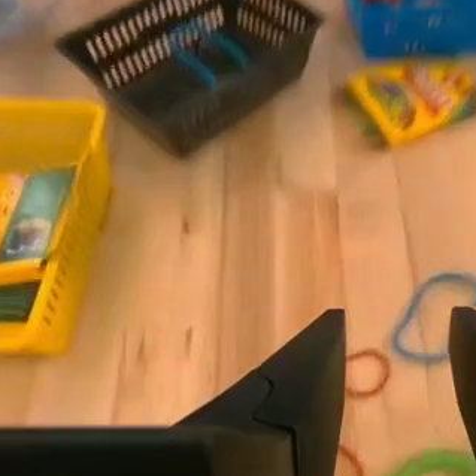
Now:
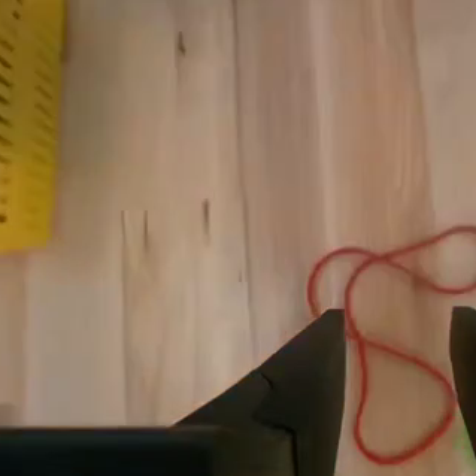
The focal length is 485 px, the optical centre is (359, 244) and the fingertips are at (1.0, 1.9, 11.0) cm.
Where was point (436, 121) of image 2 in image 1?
[352, 285]
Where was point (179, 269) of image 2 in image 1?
[163, 374]
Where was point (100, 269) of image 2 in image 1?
[100, 371]
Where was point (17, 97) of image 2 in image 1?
[76, 248]
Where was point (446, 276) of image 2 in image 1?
[358, 384]
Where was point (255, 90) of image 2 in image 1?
[234, 258]
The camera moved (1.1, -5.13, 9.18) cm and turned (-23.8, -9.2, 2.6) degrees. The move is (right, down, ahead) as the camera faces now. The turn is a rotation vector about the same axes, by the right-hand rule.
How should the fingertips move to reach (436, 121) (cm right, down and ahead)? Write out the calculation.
Match in image 1: (352, 285)
Lens distortion: small
With the camera's turn undone = (352, 285) rotated by (23.8, 9.2, -2.6) degrees = (430, 75)
Parallax in y = 75 - 121 = -46 px
Pixels from centre = 75 - 244 = -169 px
Depth = (focal length * move down - pixels from centre * move ahead) / parallax = (485 * (-5.13) - (-169) * 9.18) / (-46) = (-2488.05 - (-1551.42)) / (-46) = -936.63 / (-46) = 20.4 cm
Right of the camera = (x - centre x) * depth / focal length = (436 - 359) * 20.4 / 485 = 3.2 cm
Down from the camera = (y - centre y) * depth / focal length = (121 - 244) * 20.4 / 485 = -5.2 cm
Offset = (right, down, depth) - fingertips = (3.2, -5.2, 20.4) - (1.0, 1.9, 11.0) = (2.2, -7.1, 9.4) cm
Between the fingers? no
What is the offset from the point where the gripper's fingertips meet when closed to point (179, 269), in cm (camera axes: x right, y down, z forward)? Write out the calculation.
Match in image 1: (163, 374)
Lens distortion: small
With the camera's turn undone = (163, 374) rotated by (23.8, 9.2, -2.6) degrees = (254, 174)
Parallax in y = 174 - 269 = -95 px
Pixels from centre = 174 - 244 = -70 px
Depth = (focal length * move down - pixels from centre * move ahead) / parallax = (485 * (-5.13) - (-70) * 9.18) / (-95) = (-2488.05 - (-642.6)) / (-95) = -1845.45 / (-95) = 19.4 cm
Right of the camera = (x - centre x) * depth / focal length = (179 - 359) * 19.4 / 485 = -7.2 cm
Down from the camera = (y - centre y) * depth / focal length = (269 - 244) * 19.4 / 485 = 1.0 cm
Offset = (right, down, depth) - fingertips = (-7.2, 1.0, 19.4) - (1.0, 1.9, 11.0) = (-8.2, -0.9, 8.4) cm
Between the fingers? no
